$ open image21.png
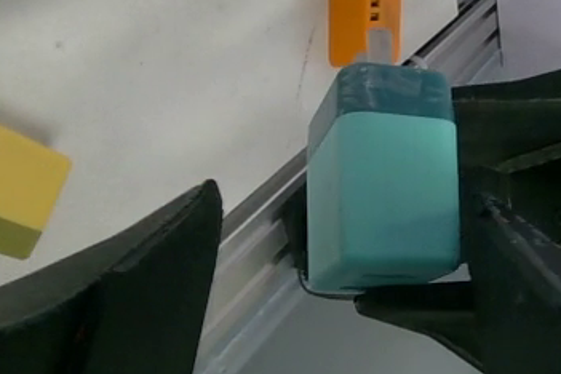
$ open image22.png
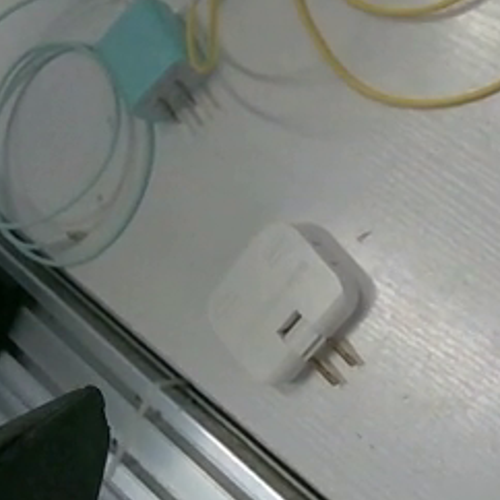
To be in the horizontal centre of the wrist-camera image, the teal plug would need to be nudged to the right.
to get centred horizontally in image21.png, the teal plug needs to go left.
